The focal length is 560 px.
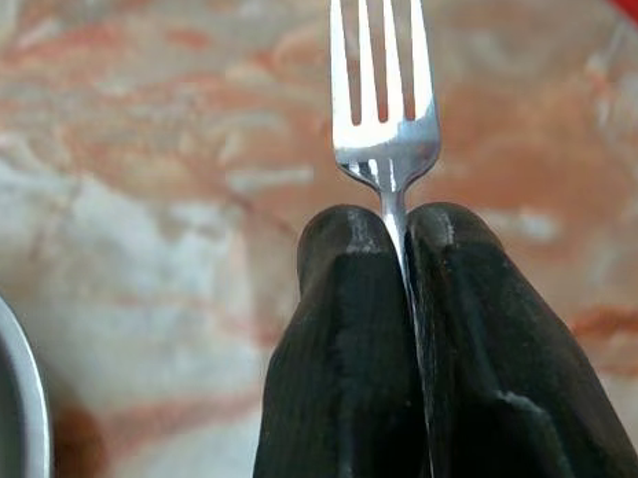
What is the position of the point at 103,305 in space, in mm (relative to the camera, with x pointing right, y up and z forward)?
(-77, -24, 197)

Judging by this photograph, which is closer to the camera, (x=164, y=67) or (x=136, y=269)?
(x=136, y=269)

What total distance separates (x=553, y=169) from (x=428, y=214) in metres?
0.187

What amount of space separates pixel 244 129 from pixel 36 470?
0.171 metres

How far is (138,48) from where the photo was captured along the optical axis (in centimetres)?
29.9

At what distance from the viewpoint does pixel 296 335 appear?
0.229 feet

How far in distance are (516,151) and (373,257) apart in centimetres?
20.5

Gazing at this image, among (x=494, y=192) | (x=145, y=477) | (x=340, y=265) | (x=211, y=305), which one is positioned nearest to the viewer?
(x=340, y=265)

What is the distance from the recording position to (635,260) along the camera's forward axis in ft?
0.736

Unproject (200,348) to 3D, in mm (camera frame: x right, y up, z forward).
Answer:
(-41, -37, 189)

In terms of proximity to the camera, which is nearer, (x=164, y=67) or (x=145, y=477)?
(x=145, y=477)

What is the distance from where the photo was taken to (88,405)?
0.174 meters

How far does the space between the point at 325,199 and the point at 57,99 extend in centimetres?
14.7

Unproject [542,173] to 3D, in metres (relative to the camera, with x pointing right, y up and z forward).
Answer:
(0.101, 0.030, 0.251)

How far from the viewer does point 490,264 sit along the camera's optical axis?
74mm

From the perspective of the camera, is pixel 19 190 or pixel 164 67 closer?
pixel 19 190

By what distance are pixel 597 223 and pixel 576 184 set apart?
2.2cm

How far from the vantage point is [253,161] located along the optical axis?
0.247 m

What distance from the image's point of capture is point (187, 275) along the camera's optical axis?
0.678 ft

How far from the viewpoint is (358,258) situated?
0.254 ft

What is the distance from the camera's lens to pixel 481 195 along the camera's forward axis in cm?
24.0

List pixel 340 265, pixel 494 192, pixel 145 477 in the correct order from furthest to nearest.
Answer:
1. pixel 494 192
2. pixel 145 477
3. pixel 340 265

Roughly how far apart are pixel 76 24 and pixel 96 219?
15.5 cm
